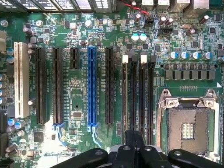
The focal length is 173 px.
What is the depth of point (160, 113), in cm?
20.9
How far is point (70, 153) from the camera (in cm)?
21.0
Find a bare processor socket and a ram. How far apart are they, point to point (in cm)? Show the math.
Bare processor socket: pixel (188, 127), depth ~ 20.9 cm
Ram: pixel (124, 98), depth ~ 20.8 cm
Offset in the image plane ~ 8.5 cm
Depth offset = 20.9 - 20.8 = 0.1 cm
Straight-line distance = sqrt(offset in the image plane**2 + depth offset**2) = sqrt(8.5**2 + 0.1**2) = 8.5 cm
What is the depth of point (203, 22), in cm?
20.4
